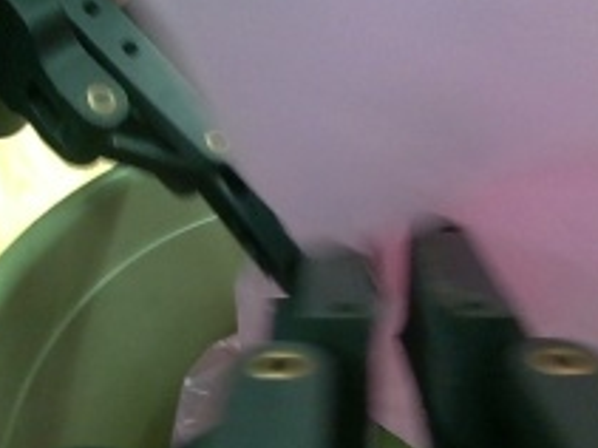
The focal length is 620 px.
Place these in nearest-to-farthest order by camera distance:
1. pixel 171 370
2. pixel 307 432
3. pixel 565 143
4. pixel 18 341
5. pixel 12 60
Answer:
pixel 307 432 → pixel 565 143 → pixel 12 60 → pixel 18 341 → pixel 171 370

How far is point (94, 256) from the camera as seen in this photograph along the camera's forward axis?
0.18m

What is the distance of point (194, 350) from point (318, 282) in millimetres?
160

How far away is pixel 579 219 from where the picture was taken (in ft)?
0.33

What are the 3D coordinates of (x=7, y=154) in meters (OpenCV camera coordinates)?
(-0.218, -0.052, 0.471)

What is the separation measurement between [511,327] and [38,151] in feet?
1.53

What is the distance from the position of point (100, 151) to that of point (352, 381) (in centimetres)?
7.2

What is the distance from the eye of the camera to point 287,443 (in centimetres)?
5.7

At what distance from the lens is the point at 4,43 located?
0.11 m

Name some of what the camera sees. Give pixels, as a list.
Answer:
- bag [585, 63]

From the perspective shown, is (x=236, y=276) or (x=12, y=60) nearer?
(x=12, y=60)

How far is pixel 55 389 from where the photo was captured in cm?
17.5

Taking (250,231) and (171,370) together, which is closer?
(250,231)

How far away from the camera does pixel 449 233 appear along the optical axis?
10.3 cm

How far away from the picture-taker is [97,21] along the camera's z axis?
0.12 meters

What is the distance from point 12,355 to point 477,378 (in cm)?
12.2

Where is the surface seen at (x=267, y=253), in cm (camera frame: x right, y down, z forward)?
(-0.6, 0.6, 13.2)

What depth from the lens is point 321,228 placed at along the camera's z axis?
127 mm
